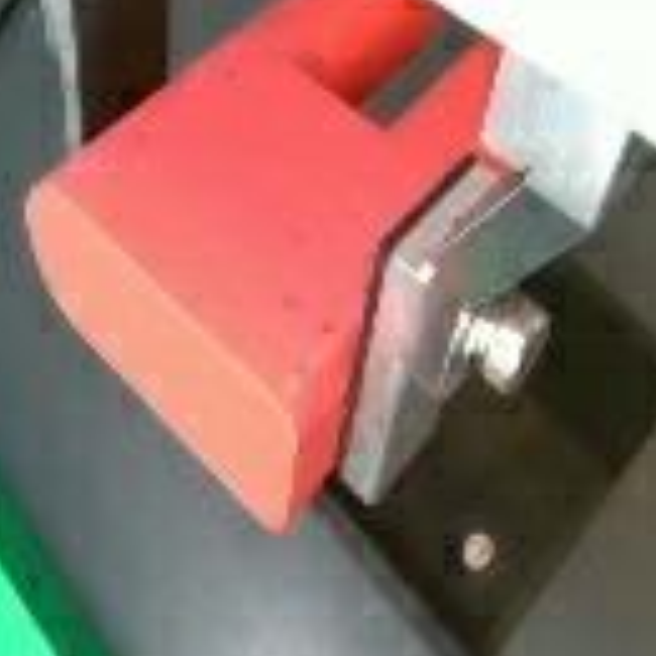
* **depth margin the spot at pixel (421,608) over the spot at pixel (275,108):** 3.3 inches
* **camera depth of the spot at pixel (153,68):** 6.5 inches
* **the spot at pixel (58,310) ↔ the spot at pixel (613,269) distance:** 9.2 inches
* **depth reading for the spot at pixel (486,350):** 4.5 inches
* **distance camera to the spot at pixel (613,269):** 12.7 inches
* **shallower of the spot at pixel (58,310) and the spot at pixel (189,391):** The spot at pixel (189,391)
